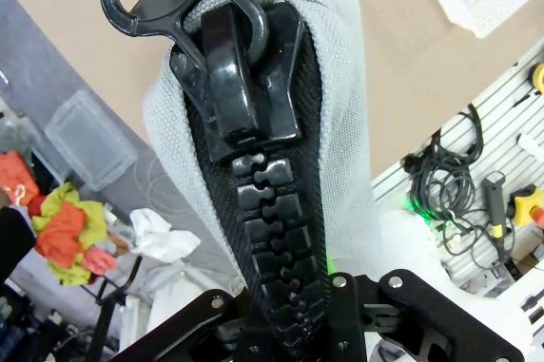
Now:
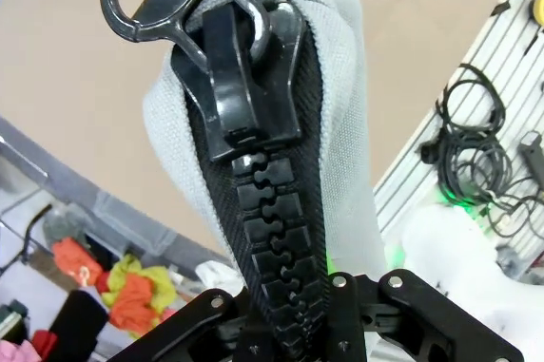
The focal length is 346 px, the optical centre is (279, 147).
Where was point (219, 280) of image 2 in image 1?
[150, 229]
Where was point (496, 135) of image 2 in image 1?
[469, 166]
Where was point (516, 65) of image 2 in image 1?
[504, 113]
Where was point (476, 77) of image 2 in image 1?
[469, 112]
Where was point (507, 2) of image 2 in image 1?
[516, 60]
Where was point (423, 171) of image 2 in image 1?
[400, 178]
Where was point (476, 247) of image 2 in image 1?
[431, 255]
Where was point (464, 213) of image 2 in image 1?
[424, 223]
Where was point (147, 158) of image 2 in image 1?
hidden
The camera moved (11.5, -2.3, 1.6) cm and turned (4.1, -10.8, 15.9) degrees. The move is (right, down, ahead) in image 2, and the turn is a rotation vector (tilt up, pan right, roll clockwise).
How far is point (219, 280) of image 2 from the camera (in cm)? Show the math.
Match in image 1: (150, 229)
Lens distortion: too large to triangulate
Depth: about 151.0 cm
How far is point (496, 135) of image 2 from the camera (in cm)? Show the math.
Match in image 1: (469, 166)
Lens distortion: too large to triangulate
Depth: about 55.9 cm
